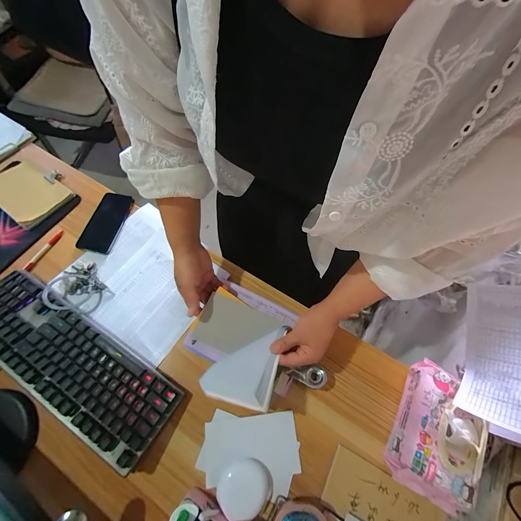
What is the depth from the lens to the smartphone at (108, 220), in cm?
59.0
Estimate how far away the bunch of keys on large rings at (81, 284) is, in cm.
51.2
